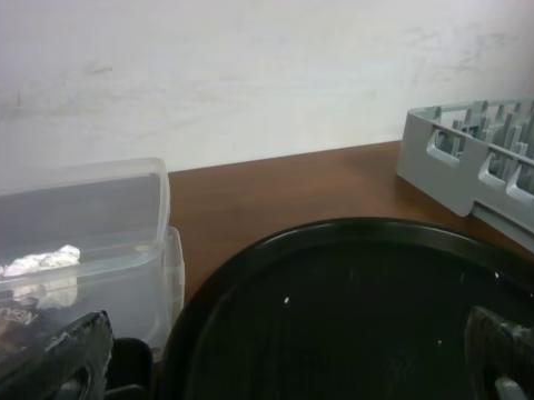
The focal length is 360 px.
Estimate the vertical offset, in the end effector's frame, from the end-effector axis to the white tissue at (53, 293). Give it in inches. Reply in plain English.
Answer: The up/down offset of the white tissue at (53, 293) from the tool axis, in the gripper's own frame, is 3.2 in down.
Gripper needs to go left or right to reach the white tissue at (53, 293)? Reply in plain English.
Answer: Horizontally, the white tissue at (53, 293) is offset from the gripper to the left.
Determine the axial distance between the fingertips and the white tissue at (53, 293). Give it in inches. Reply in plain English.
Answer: The white tissue at (53, 293) lies ahead of the gripper tips, along the gripper axis, by 4.2 in.
